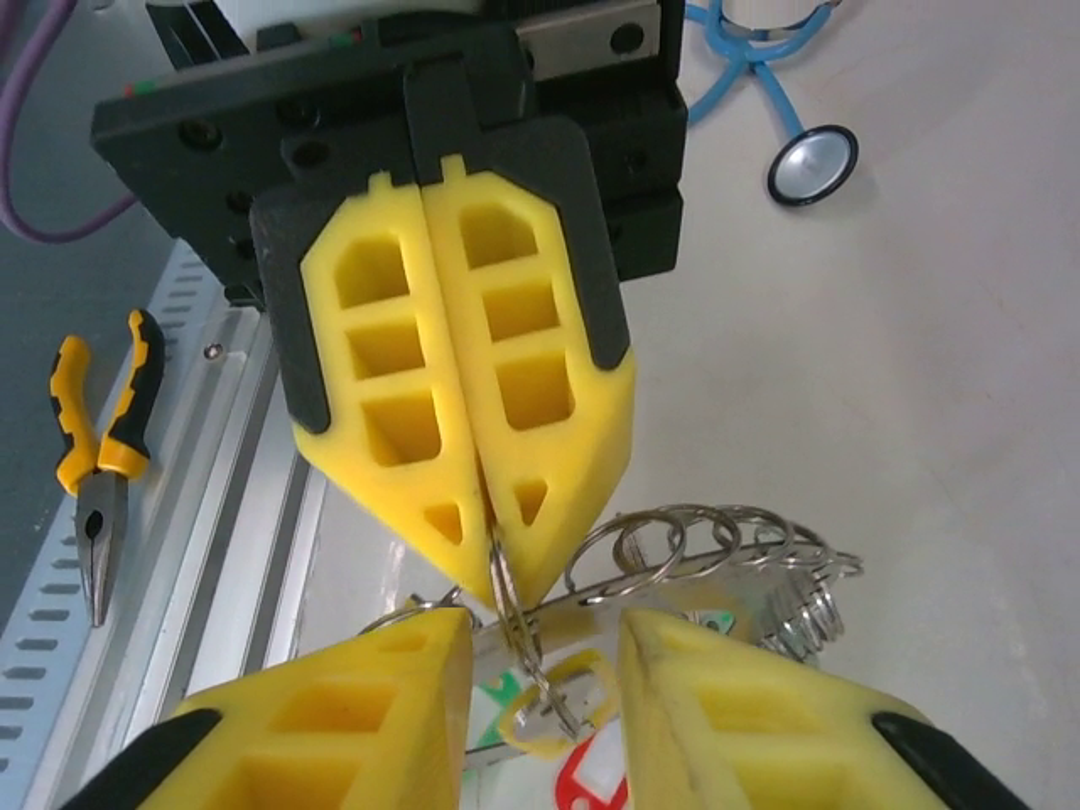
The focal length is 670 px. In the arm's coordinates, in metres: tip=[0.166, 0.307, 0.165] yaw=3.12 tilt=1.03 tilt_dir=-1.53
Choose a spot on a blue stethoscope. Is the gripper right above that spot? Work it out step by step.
Blue stethoscope: pixel (793, 135)
Going straight down, the gripper lands at: (562, 678)
Offset right in the image ~ 0.123 m
Offset up in the image ~ 0.297 m
Image right, in the arm's axes = (cos(yaw), sin(yaw)) = (cos(3.12), sin(3.12)) = (-1.000, 0.022)
Image up, in the arm's axes = (-sin(yaw), cos(yaw)) = (-0.022, -1.000)
Move = offset right * image right + offset up * image up = 0.123 * (-1.000, 0.022) + 0.297 * (-0.022, -1.000) = (-0.130, -0.294) m
Target = tip + move = (0.166, 0.307) + (-0.130, -0.294) = (0.036, 0.013) m
Distance to move = sqrt((-0.130)**2 + (-0.294)**2) = 0.321 m
Lined up (within 0.02 m)? 0.321 >= 0.02, so no
